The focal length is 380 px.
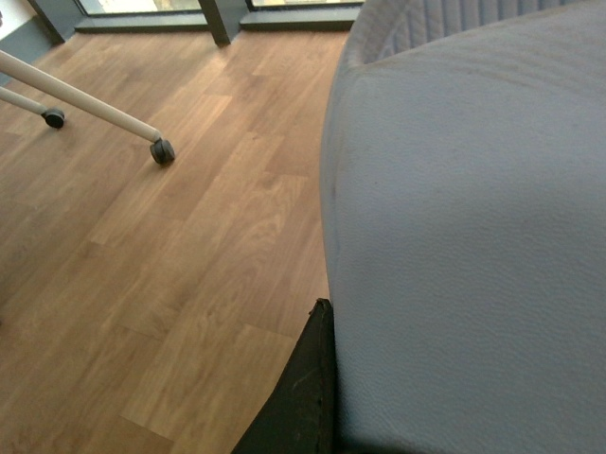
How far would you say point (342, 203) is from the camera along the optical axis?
7.8cm

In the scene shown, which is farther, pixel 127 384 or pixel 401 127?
pixel 127 384

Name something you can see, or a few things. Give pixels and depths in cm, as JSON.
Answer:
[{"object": "pale grey shoe", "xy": [473, 228], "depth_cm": 6.6}]

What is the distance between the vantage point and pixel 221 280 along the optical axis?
698 mm

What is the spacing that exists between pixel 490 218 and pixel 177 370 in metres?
0.65

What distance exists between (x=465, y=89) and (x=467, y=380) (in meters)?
0.06

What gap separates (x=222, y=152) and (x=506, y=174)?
0.92 m

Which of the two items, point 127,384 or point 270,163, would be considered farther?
point 270,163

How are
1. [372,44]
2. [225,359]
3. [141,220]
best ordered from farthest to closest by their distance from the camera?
[141,220]
[225,359]
[372,44]

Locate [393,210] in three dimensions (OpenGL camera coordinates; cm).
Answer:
(1.7, 0.4, -7.1)

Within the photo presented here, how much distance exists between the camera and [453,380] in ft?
0.21

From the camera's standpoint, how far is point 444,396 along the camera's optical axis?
0.207 ft

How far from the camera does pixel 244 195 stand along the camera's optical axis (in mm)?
819

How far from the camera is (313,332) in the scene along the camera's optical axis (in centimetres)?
6.6

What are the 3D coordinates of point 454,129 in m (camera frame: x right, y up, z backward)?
(0.030, 0.020, -0.073)

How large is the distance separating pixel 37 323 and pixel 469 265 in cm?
89.9

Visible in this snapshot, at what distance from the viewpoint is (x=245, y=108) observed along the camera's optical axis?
1039mm

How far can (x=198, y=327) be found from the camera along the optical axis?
65.3 centimetres
